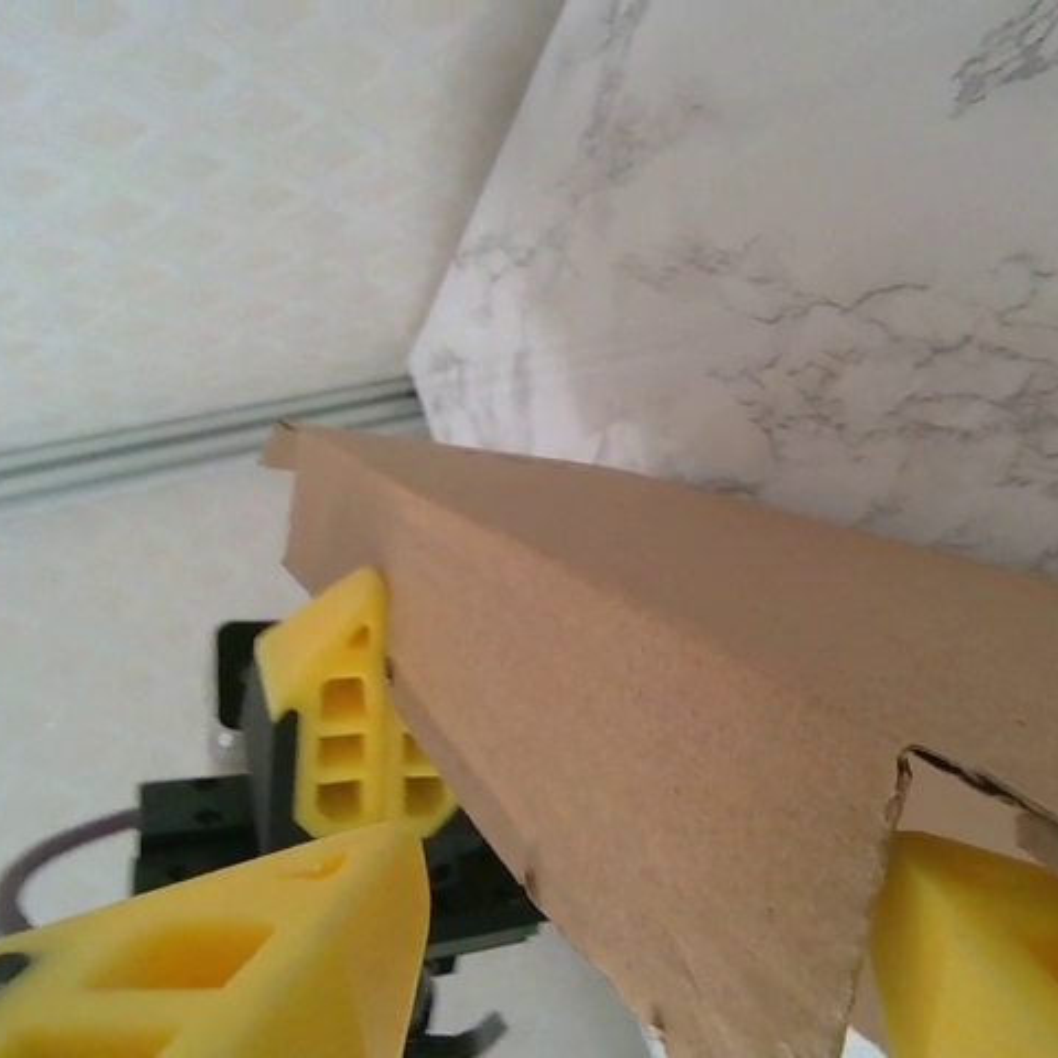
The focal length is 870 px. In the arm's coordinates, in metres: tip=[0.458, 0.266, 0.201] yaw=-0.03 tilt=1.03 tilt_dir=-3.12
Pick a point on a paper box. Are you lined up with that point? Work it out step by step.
Paper box: at (774, 662)
Going straight down, the gripper lands at: (699, 845)
Error right in the image ~ -0.004 m
Error up in the image ~ 0.019 m
Image right, in the arm's axes = (cos(yaw), sin(yaw)) = (cos(-0.03), sin(-0.03)) = (1.000, -0.030)
Image up, in the arm's axes = (-sin(yaw), cos(yaw)) = (0.030, 1.000)
Move = error right * image right + error up * image up = -0.004 * (1.000, -0.030) + 0.019 * (0.030, 1.000) = (-0.003, 0.019) m
Goal = tip + move = (0.458, 0.266) + (-0.003, 0.019) = (0.455, 0.285) m
Distance to move = sqrt((-0.003)**2 + 0.019**2) = 0.019 m
Lined up (within 0.02 m)? 0.019 < 0.02, so yes
